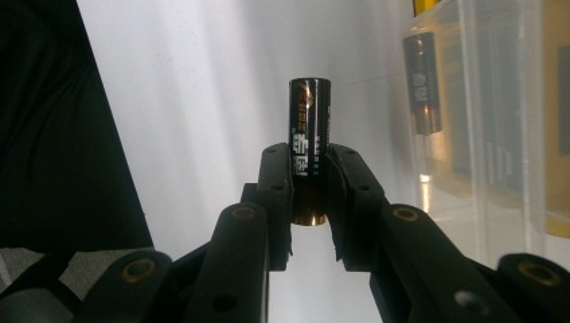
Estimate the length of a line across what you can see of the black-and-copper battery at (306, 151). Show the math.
Physical size ≈ 1.3 cm
Endpoints: (291, 151), (326, 151)
Apparent size = 326 - 291 = 35 px
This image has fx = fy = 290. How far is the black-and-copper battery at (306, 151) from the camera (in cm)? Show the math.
Depth = focal length * physical size / apparent size = 290 * 1.3 / 35 = 10.8 cm
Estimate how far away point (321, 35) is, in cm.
26.0
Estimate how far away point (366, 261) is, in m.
0.082
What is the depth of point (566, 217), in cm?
16.3
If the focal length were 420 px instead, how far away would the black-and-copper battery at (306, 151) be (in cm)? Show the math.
Depth = focal length * physical size / apparent size = 420 * 1.3 / 35 = 15.6 cm
